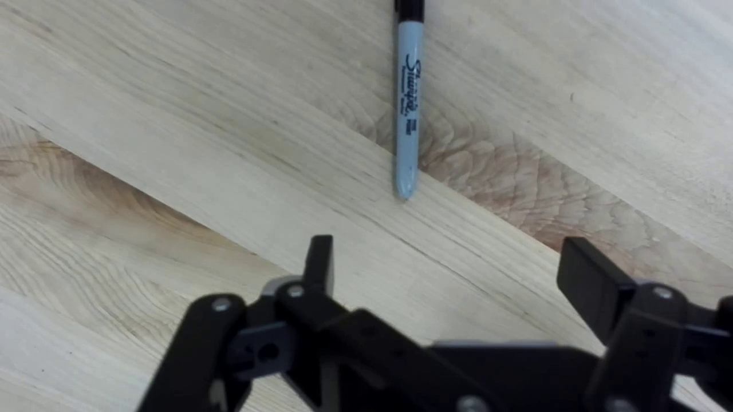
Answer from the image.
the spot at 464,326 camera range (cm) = 23.9
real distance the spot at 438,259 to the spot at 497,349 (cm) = 13.7
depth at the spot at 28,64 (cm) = 21.1
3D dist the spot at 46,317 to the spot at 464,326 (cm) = 23.3
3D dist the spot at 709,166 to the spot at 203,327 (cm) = 26.2
